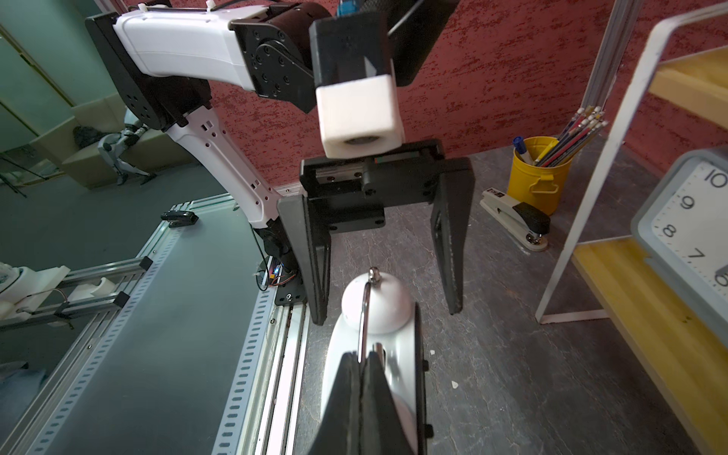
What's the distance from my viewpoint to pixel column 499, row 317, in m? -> Around 0.406m.
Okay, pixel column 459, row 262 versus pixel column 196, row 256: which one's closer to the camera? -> Pixel column 459, row 262.
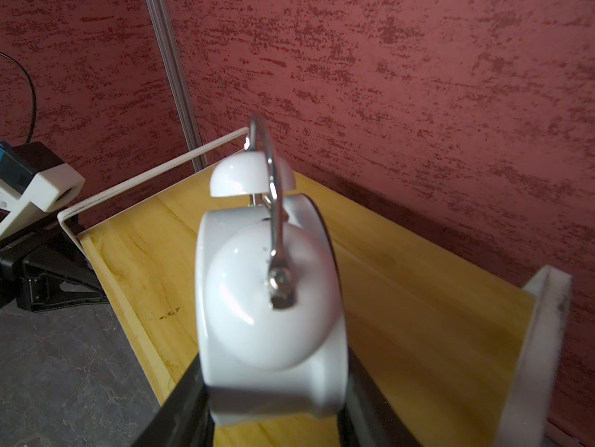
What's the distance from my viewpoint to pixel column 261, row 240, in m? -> Around 0.072m.
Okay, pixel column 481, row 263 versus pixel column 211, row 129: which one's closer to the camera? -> Pixel column 481, row 263.
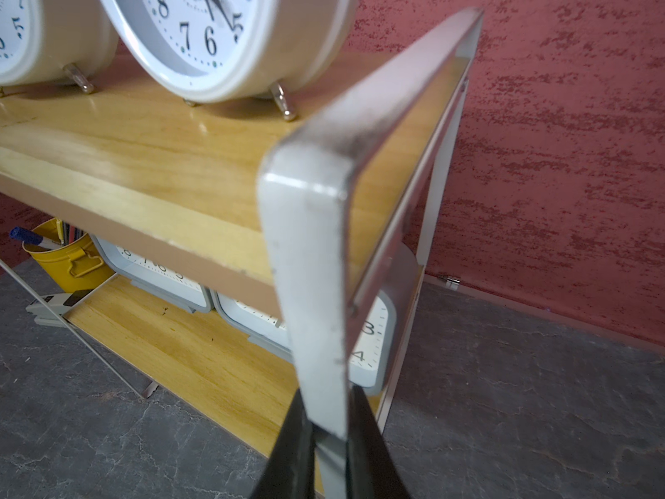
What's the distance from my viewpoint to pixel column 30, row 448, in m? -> Around 0.325m.
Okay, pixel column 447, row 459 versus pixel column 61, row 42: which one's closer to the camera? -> Pixel column 61, row 42.
